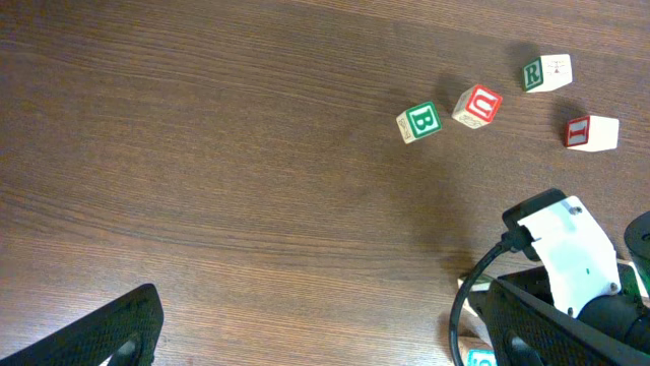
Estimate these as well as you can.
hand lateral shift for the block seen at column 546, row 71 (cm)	right 22.3
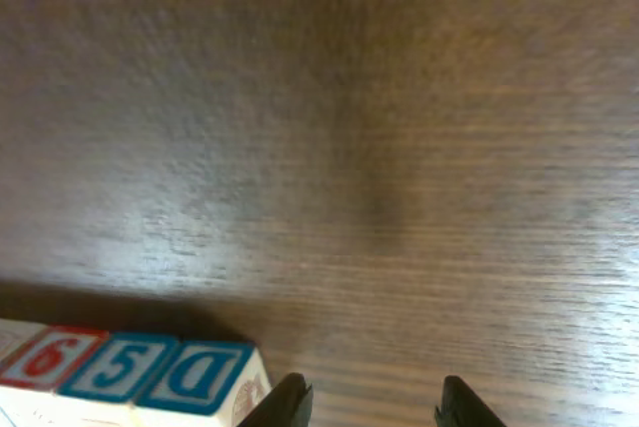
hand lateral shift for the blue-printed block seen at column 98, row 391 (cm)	left 8.6
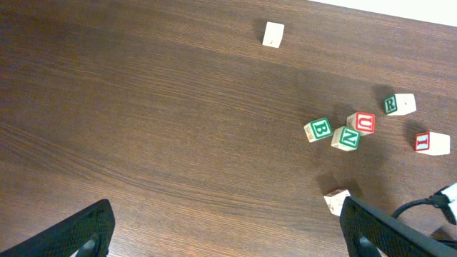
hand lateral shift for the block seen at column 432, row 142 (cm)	right 32.4
